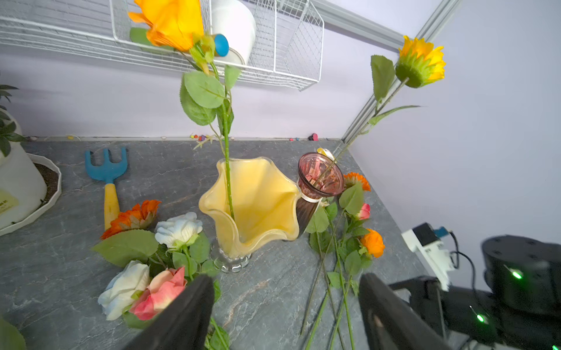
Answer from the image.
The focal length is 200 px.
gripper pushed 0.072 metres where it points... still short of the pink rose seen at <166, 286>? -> Yes
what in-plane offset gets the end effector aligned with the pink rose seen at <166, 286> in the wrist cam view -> Left by 0.186 metres, down by 0.207 metres
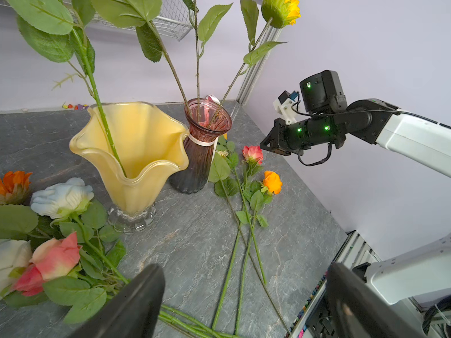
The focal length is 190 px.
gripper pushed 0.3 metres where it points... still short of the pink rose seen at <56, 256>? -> No
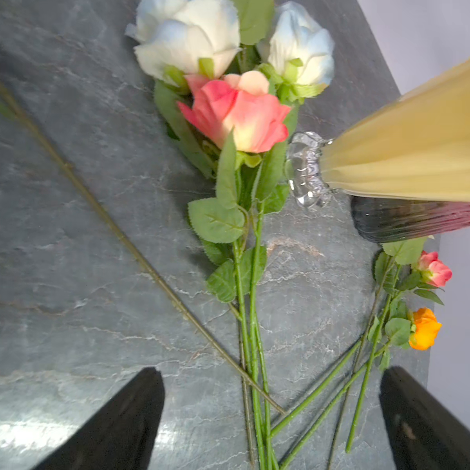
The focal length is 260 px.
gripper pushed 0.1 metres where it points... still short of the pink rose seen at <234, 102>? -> Yes
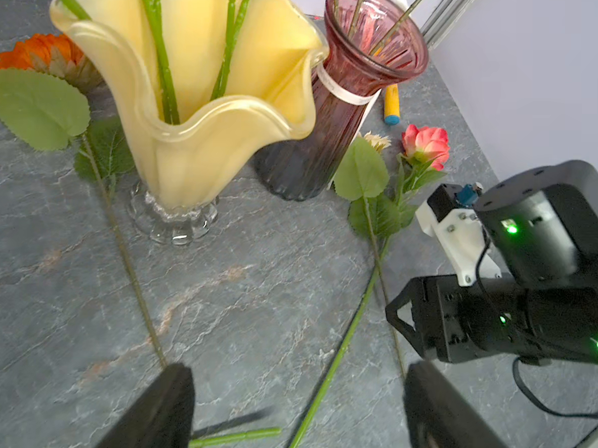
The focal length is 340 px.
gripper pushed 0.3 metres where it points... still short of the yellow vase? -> No
